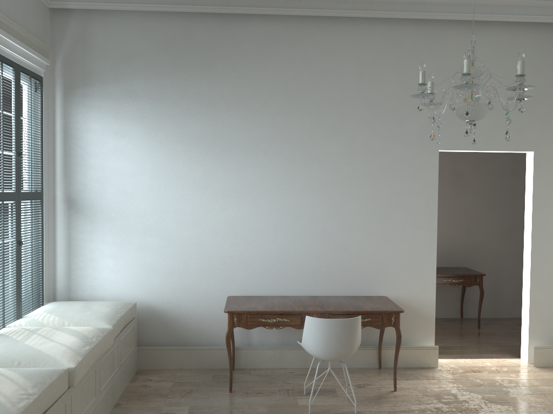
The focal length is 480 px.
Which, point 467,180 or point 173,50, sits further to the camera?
point 467,180

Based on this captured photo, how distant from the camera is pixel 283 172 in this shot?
4.37 meters

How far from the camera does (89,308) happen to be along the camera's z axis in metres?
3.84

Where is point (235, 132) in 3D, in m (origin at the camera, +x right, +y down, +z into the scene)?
(-0.37, -0.67, 4.33)

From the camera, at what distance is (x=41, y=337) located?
10.1 feet

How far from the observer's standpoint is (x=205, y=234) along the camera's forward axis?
4.35 meters

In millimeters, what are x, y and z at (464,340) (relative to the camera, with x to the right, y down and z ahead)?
(2037, 1457, 5198)

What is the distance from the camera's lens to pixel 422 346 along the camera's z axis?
439 cm

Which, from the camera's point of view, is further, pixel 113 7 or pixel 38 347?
pixel 113 7

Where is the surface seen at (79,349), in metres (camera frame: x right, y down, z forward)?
(-1.20, 0.87, 2.92)

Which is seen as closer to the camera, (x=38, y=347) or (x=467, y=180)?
(x=38, y=347)

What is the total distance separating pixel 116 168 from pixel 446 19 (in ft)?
10.7

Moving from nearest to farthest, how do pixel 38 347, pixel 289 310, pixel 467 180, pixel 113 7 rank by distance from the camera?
1. pixel 38 347
2. pixel 289 310
3. pixel 113 7
4. pixel 467 180

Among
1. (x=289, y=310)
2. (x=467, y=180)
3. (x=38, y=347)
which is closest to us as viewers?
(x=38, y=347)

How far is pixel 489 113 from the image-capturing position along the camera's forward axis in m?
4.44

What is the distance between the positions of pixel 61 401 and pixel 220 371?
1.84 metres

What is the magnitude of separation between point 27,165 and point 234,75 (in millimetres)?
1876

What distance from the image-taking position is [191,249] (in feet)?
14.3

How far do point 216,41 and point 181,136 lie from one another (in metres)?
0.91

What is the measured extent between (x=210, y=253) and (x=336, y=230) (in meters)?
1.18

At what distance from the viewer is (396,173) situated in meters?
4.42

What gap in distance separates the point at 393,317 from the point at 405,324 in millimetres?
720

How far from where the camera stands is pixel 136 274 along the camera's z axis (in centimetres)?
433
